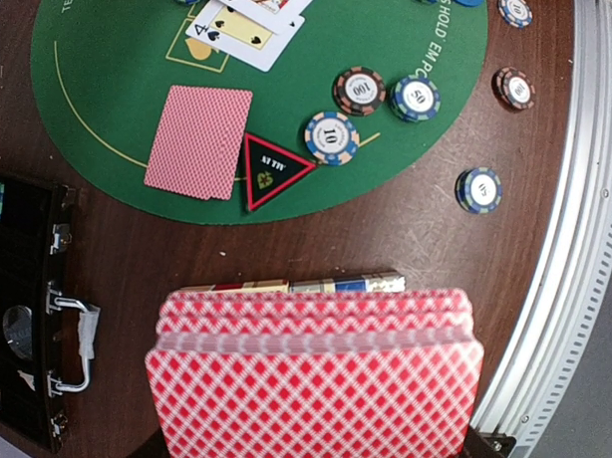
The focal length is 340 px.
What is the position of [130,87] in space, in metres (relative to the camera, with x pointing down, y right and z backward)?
(-0.127, -0.156, -0.253)

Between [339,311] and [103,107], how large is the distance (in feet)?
0.979

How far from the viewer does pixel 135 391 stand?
0.898ft

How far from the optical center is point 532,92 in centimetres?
25.8

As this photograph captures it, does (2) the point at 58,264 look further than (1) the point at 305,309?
Yes

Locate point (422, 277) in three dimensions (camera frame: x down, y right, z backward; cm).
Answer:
(4.1, 10.0, -27.6)

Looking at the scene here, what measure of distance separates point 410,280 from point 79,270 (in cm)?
30.2

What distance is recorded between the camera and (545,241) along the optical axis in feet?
0.913

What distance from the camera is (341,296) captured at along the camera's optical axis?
0.208ft

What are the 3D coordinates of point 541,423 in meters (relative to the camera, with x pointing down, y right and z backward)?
(0.236, 0.288, -0.291)

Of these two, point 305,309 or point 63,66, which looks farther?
point 63,66

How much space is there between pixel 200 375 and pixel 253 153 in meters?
0.216

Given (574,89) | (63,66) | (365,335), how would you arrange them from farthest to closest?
(574,89), (63,66), (365,335)

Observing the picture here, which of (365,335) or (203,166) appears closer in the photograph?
(365,335)

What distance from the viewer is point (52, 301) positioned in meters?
0.237

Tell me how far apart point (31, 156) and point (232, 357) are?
0.346 meters

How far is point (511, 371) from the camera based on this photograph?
0.938ft

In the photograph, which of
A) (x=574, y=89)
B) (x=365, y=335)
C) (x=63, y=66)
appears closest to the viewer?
(x=365, y=335)

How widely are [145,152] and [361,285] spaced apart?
0.210 metres

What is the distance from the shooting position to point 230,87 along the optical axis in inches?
10.11

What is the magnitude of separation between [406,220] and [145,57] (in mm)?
273

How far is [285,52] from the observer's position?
257 mm

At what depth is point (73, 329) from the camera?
269 mm
